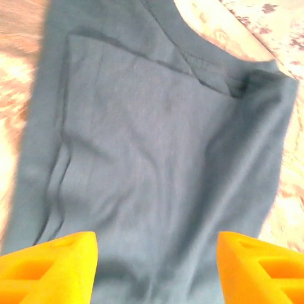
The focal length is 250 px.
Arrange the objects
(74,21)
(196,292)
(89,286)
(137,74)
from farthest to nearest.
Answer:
(196,292)
(137,74)
(74,21)
(89,286)

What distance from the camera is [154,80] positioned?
0.594ft

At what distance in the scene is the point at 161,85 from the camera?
0.18 meters

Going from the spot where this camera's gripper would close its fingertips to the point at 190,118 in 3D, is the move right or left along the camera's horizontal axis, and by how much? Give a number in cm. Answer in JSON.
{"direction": "right", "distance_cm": 3.0}

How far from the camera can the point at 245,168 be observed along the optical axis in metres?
0.23

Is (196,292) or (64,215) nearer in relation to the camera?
(64,215)

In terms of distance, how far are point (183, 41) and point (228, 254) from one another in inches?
6.28

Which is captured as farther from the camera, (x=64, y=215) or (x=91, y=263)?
(x=64, y=215)

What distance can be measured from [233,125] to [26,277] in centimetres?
20.1

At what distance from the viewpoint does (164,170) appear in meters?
0.20

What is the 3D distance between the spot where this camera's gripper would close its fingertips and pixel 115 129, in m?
0.10

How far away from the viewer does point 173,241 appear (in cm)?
21.6

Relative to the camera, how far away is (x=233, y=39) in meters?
0.21

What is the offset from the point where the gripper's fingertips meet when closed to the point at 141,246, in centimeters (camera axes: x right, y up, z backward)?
(-1.1, -4.1, -10.7)

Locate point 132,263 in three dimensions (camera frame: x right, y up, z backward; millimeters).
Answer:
(-15, -89, -198)

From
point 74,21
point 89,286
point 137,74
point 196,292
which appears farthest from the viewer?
point 196,292

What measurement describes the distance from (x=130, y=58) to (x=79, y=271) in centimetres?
13.7

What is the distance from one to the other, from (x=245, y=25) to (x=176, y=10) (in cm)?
7.8

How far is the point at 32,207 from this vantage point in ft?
0.50

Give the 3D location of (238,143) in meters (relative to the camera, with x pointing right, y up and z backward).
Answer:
(0.077, 0.007, -0.222)

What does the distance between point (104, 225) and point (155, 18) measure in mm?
152

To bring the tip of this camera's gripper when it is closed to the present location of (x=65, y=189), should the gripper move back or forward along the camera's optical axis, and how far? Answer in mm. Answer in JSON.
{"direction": "forward", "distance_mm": 68}

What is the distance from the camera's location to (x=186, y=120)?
0.20 m

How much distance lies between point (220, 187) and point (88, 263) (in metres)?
0.17

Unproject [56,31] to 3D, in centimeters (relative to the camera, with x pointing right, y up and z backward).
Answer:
(-5.5, 6.9, -14.3)

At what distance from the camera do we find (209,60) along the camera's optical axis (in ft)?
0.67
